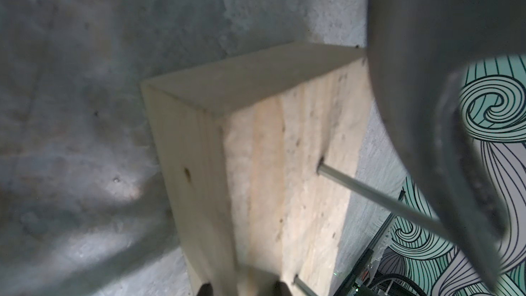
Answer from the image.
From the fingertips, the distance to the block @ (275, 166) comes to 5.7 cm.
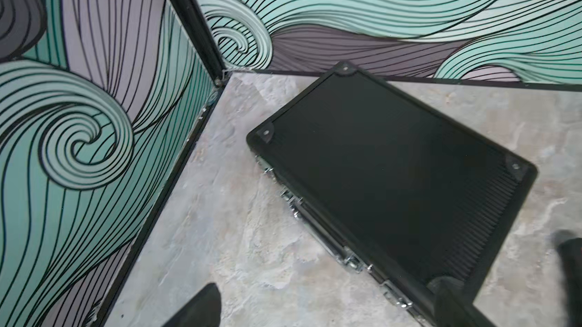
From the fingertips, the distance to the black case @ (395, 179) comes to 19.9 cm.
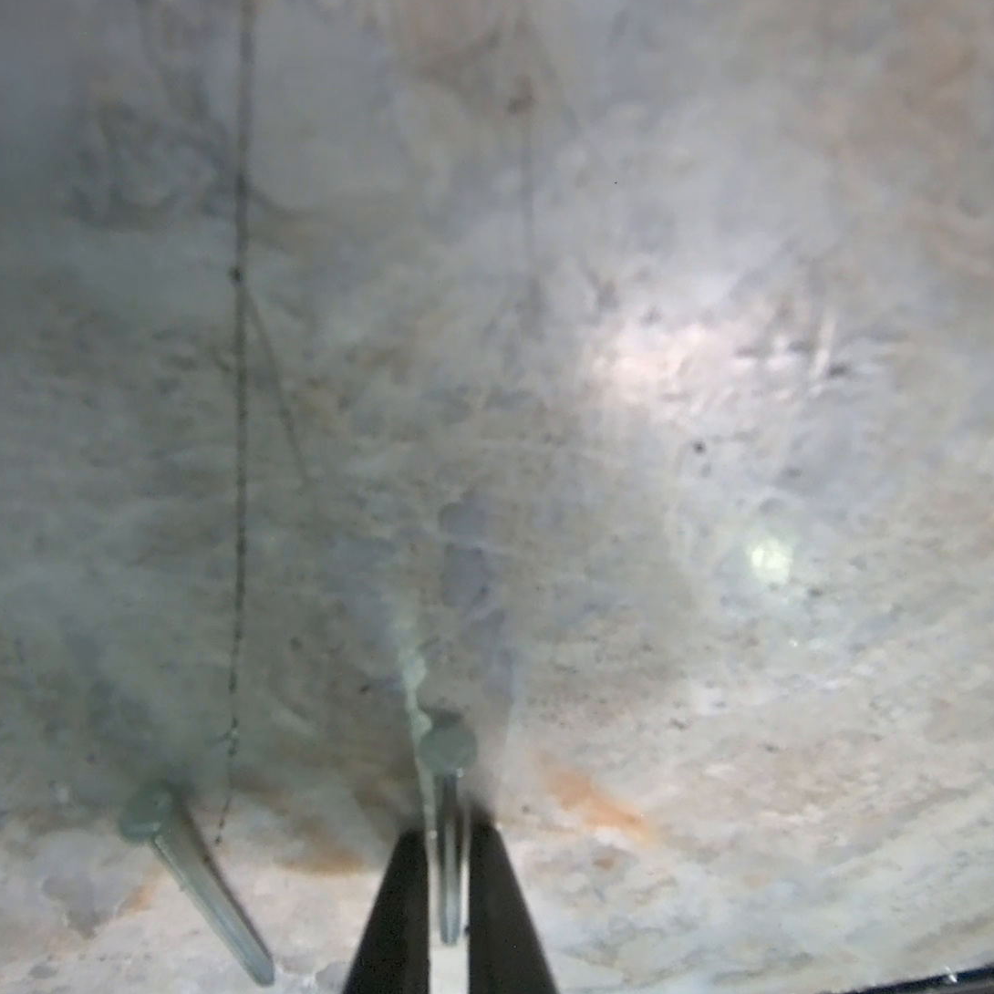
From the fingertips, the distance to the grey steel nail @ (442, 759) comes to 2.4 cm.
